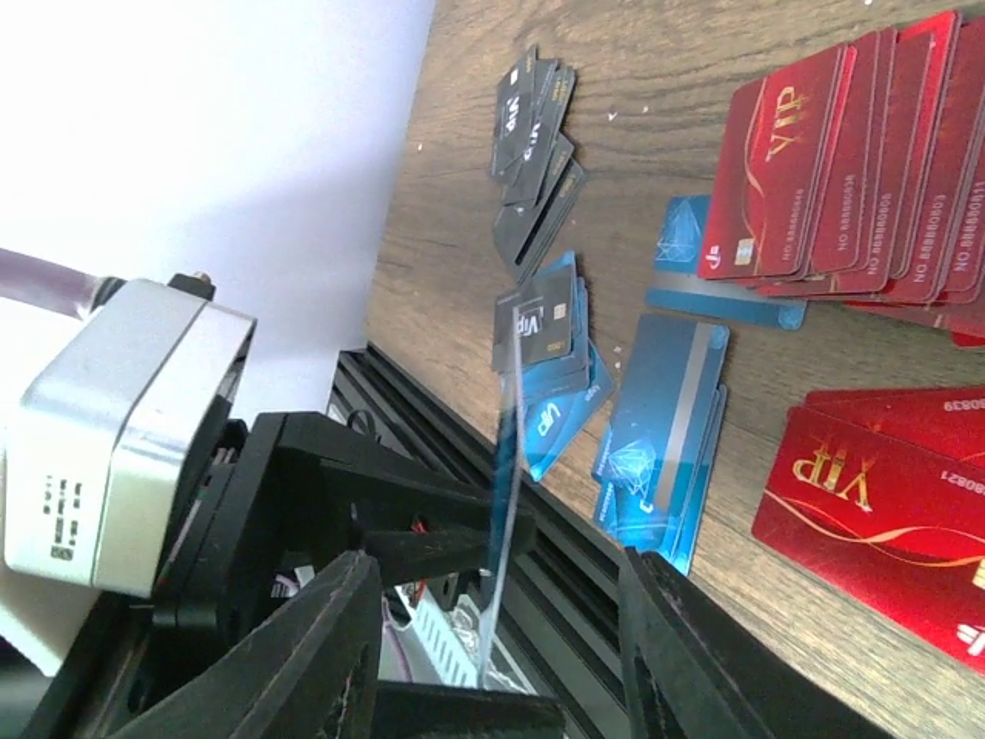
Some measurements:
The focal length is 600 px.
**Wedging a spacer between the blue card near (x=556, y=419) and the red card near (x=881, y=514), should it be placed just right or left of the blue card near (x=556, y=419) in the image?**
right

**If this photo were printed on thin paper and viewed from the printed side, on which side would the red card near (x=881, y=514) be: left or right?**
right

